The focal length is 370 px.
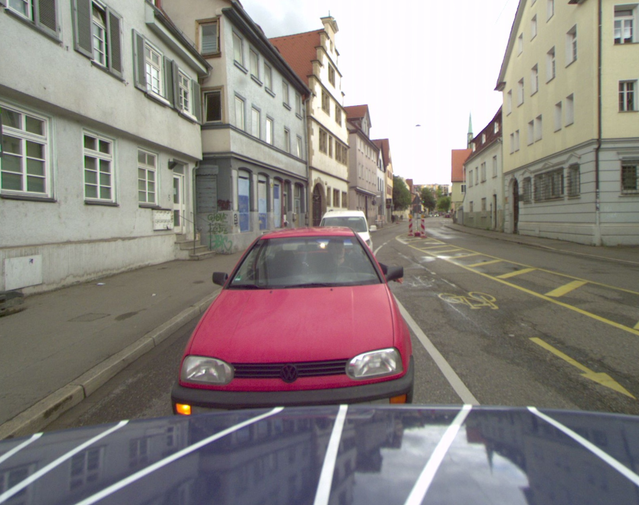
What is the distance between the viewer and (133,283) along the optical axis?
9100mm

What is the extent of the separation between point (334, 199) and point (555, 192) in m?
15.7

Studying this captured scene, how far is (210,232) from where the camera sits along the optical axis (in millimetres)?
14717

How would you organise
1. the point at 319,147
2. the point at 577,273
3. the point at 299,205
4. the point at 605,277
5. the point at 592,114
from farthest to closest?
the point at 319,147, the point at 299,205, the point at 592,114, the point at 577,273, the point at 605,277

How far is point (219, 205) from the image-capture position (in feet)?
47.4

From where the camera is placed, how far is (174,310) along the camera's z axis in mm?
6632

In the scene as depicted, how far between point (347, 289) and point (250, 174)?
12944 mm

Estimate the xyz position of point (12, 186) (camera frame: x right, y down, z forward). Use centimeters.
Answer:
(-540, -118, 680)

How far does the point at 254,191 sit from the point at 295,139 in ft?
22.4

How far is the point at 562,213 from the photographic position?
17534mm

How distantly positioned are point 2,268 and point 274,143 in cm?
1376

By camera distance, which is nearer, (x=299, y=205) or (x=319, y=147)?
(x=299, y=205)

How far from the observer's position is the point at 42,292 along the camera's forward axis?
7.28 meters

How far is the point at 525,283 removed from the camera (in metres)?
8.33

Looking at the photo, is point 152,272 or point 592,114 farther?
point 592,114

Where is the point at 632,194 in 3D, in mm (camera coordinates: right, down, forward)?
(13387, -2441, 14589)

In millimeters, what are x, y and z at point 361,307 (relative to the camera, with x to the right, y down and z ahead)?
(368, 456, 3124)

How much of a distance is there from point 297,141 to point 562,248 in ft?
49.7

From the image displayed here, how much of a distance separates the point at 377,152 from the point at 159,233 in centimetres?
3944

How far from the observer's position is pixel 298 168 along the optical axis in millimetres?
22078

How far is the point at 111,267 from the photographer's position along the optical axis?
9.23 m

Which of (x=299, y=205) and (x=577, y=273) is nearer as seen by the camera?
(x=577, y=273)

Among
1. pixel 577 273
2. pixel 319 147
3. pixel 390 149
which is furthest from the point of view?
pixel 390 149
